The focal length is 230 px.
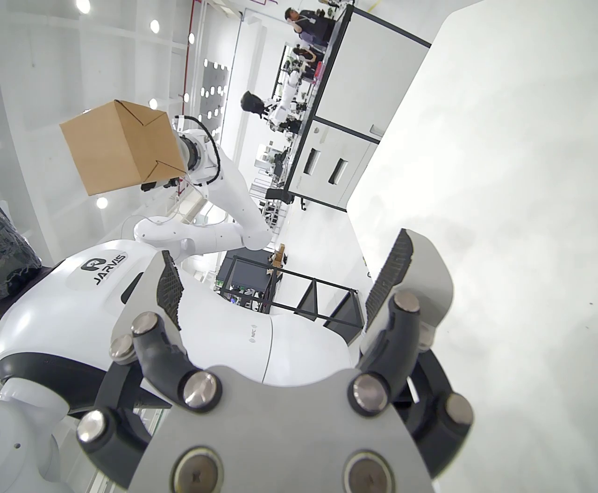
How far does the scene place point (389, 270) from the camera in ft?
0.304

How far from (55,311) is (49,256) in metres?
4.842

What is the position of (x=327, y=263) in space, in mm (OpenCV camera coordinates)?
(444, 372, 2914)

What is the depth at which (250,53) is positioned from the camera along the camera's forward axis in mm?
5455

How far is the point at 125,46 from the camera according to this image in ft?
12.449

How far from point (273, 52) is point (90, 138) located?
6.798 meters

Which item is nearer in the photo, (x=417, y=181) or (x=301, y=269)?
(x=417, y=181)

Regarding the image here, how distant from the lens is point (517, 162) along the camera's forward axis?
0.274m

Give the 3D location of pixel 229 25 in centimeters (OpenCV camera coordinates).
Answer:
(-158.0, -519.2, 528.7)

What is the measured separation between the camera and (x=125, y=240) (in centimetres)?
44.6

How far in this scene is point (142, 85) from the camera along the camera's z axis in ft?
14.594

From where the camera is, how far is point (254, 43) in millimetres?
5344

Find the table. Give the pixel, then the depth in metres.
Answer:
(491, 140), 0.323 metres

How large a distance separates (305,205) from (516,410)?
4.902 m

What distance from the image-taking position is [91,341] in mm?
288

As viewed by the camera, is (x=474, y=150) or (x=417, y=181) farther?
(x=417, y=181)

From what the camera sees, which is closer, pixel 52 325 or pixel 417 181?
pixel 52 325

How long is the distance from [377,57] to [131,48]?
17.790 ft
